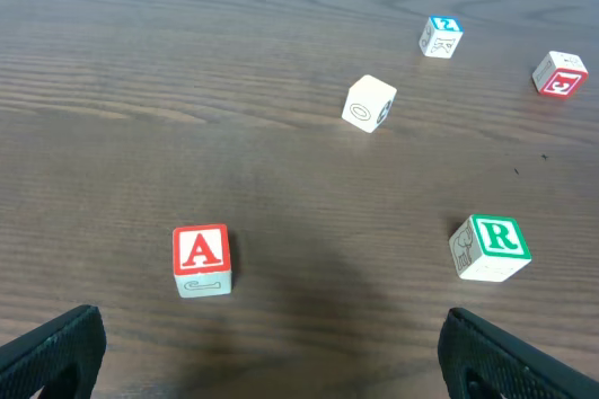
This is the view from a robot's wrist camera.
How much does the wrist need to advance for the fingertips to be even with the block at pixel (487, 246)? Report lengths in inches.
Approx. 4.3 in.
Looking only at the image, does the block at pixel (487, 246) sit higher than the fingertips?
Yes.
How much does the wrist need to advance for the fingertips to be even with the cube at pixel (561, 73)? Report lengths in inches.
Approx. 11.6 in.
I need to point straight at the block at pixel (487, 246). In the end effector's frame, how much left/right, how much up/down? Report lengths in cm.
Right 12.9 cm, then down 4.7 cm.
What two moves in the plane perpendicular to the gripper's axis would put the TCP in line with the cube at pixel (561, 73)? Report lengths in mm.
Right 279 mm, then up 26 mm.
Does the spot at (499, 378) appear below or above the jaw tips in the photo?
Below.
